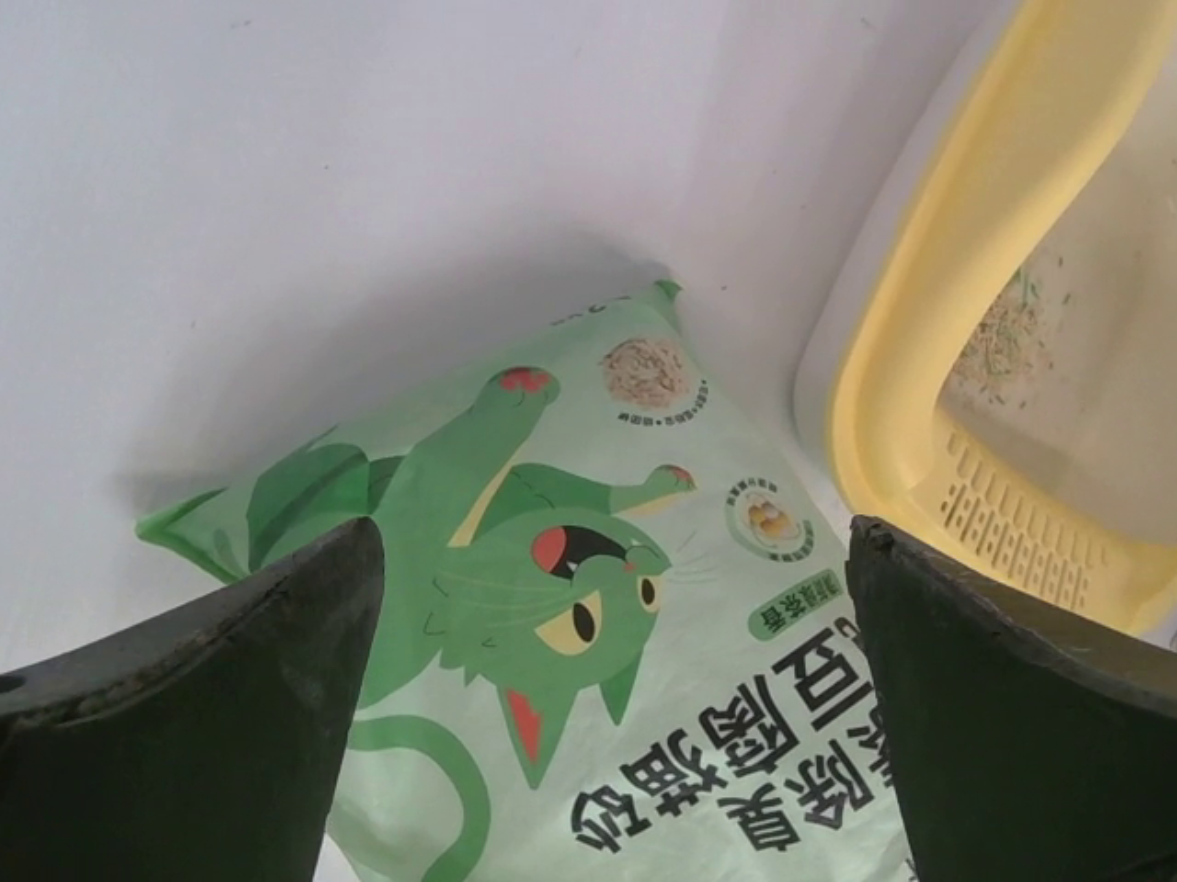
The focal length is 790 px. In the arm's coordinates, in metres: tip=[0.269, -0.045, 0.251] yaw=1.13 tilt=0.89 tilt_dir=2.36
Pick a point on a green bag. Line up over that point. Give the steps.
Green bag: at (615, 726)
Spot straight below the gripper: (464, 474)
Offset right in the image ~ 0.041 m
Offset up in the image ~ -0.083 m
Image right, in the arm's axes = (cos(yaw), sin(yaw)) = (cos(1.13), sin(1.13)) = (0.427, 0.904)
Image up, in the arm's axes = (-sin(yaw), cos(yaw)) = (-0.904, 0.427)
Move = offset right * image right + offset up * image up = 0.041 * (0.427, 0.904) + (-0.083) * (-0.904, 0.427) = (0.093, 0.002) m
New position = tip + move = (0.269, -0.045) + (0.093, 0.002) = (0.362, -0.043) m
Distance to move = sqrt(0.093**2 + 0.002**2) = 0.093 m
Lined up already (within 0.02 m)? 0.093 >= 0.02, so no
